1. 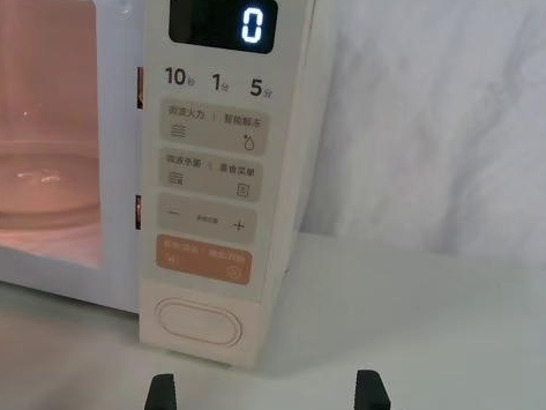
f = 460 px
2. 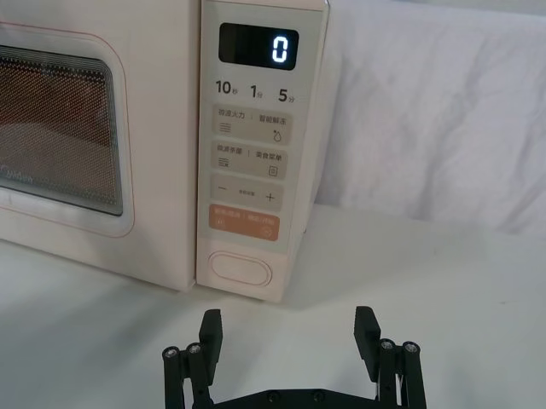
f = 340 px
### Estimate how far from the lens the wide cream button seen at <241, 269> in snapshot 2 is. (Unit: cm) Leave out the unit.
29.3

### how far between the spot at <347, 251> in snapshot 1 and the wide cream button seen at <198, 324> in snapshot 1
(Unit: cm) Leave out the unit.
27.5

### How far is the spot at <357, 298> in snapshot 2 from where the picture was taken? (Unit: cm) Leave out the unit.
34.1

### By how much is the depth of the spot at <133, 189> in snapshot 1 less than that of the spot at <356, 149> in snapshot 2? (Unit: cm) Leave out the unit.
31.9

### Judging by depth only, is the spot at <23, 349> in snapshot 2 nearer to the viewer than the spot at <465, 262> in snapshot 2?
Yes.

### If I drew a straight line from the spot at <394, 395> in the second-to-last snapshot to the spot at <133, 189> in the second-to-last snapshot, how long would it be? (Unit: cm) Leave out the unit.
22.1

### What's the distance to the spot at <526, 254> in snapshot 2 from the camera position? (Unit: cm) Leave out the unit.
47.0

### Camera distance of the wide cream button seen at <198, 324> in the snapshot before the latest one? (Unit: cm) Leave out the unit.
28.5

